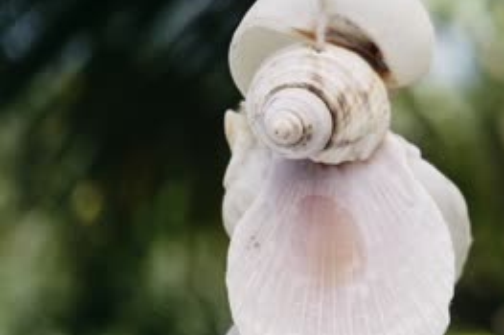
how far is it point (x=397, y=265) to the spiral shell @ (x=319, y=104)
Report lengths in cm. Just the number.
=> 4
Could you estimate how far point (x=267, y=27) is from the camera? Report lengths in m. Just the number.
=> 0.43
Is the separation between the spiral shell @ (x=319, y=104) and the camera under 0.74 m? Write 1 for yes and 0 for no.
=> 1
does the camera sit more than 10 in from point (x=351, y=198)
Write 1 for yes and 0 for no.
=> 1
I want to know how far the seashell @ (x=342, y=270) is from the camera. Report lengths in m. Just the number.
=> 0.41
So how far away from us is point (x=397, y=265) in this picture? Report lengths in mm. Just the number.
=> 408
